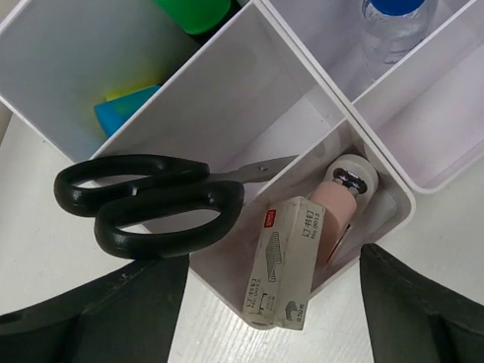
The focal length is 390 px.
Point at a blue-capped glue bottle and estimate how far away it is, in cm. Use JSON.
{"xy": [400, 2], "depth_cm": 13.6}
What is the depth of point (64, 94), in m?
0.160
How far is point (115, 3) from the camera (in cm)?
15.1
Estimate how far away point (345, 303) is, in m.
0.240
